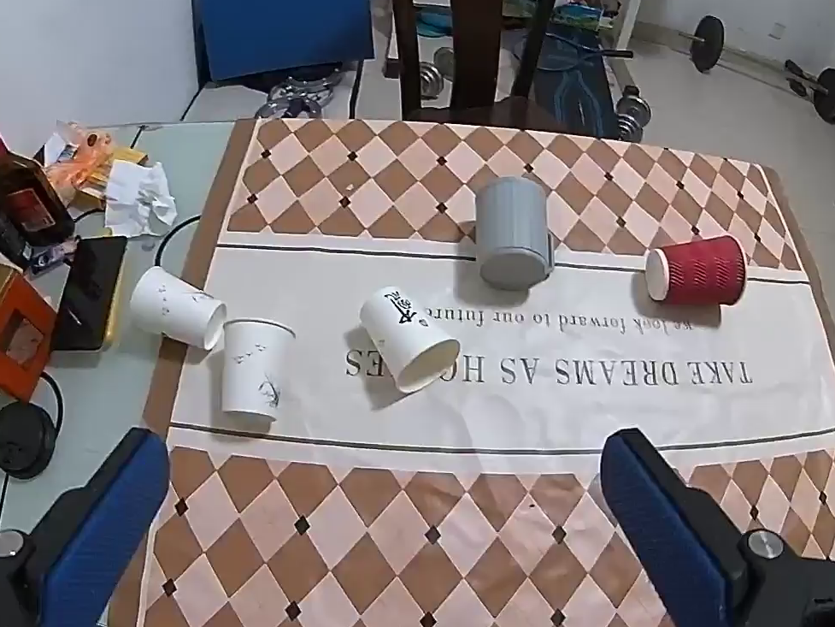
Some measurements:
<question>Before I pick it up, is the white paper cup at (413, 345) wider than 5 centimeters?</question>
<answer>Yes</answer>
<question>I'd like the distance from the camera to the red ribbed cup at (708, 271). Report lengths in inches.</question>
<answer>20.2</answer>
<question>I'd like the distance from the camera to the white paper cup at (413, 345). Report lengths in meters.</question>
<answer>0.471</answer>
